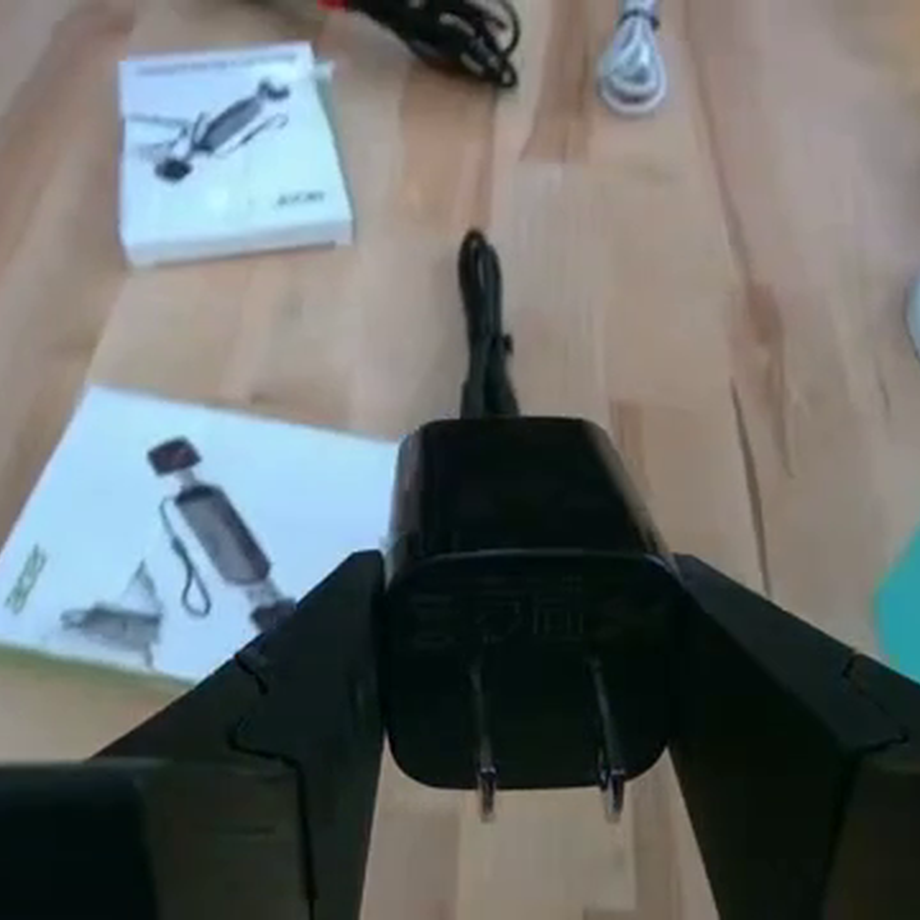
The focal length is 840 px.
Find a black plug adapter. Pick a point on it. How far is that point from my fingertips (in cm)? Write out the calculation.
Where the fingertips would meet: at (536, 596), depth ≈ 10.9 cm
Black plug adapter: at (530, 604), depth ≈ 8.5 cm
Ahead = object depth - fingertip depth = 8.5 - 10.9 = -2.4 cm
Right of the fingertips ≈ -0.3 cm
Down from the fingertips ≈ -0.3 cm
Straight-line distance = √(ahead² + right² + down²) = √((-2.4)² + (-0.3)² + (-0.3)²) = 2.4 cm
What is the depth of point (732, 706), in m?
0.083
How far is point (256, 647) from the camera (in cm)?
7.8
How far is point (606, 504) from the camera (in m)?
0.094
